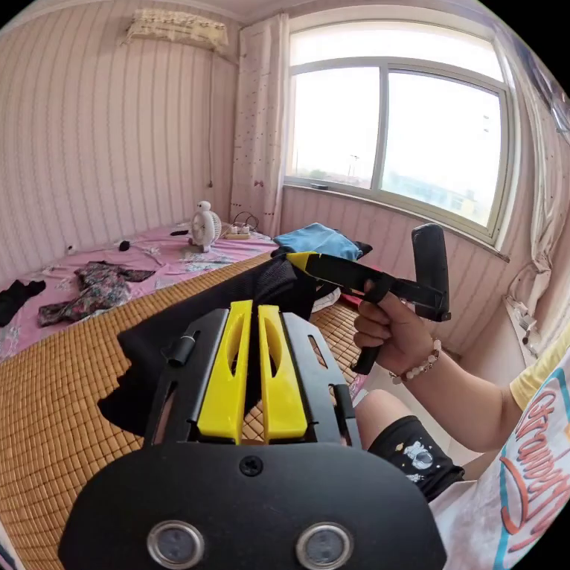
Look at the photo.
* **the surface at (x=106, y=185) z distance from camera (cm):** 128
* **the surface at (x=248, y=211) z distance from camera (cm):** 227
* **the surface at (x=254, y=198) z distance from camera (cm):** 221
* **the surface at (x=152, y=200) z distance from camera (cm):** 169
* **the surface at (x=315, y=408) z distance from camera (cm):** 7
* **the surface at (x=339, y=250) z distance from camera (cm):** 84
